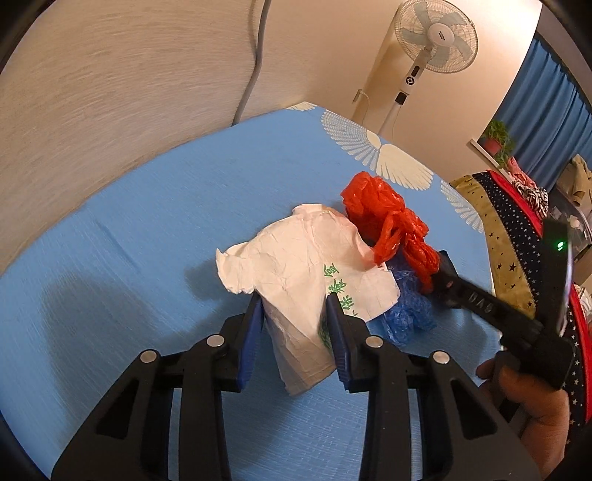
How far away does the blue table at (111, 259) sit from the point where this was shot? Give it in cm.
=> approximately 11.5 cm
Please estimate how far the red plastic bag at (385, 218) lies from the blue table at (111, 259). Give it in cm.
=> approximately 19.1 cm
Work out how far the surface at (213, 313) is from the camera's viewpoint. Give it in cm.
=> approximately 12.5 cm
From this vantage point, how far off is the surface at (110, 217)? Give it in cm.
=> approximately 13.1 cm
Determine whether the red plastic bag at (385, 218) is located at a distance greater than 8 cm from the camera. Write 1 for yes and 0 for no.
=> 1
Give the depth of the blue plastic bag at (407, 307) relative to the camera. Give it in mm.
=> approximately 166 mm
